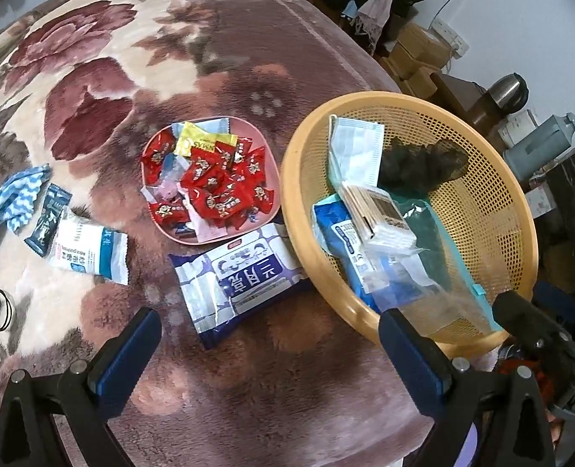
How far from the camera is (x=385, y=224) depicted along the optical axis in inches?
8.75

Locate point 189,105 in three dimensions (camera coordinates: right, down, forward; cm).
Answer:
(-12.3, -16.5, 28.9)

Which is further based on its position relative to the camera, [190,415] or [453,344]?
[190,415]

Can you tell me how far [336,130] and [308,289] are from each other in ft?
0.536

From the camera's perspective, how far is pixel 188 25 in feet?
1.185

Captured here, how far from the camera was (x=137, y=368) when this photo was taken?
0.254 ft

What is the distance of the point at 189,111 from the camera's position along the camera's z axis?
0.286 meters

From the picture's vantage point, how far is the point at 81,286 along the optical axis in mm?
206

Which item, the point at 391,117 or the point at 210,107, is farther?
the point at 210,107

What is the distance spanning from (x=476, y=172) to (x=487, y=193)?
0.030 meters

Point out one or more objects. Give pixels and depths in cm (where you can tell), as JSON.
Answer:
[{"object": "wet-wipe pack", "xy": [238, 280], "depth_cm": 23.5}, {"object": "white sachet", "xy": [89, 250], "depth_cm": 19.2}, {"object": "blue striped cloth", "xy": [4, 212]}, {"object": "orange mesh basket", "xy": [481, 190]}, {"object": "black hair tie", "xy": [0, 307]}, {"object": "dark sachet", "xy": [48, 220], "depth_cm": 19.8}]

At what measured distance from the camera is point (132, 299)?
21.2 centimetres

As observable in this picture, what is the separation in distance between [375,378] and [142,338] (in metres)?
0.221

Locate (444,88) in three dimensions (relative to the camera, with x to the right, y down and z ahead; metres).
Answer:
(0.585, -0.528, 0.723)

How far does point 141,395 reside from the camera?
0.180 meters

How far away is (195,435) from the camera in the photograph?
0.585ft

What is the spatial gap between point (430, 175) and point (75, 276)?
0.399 m
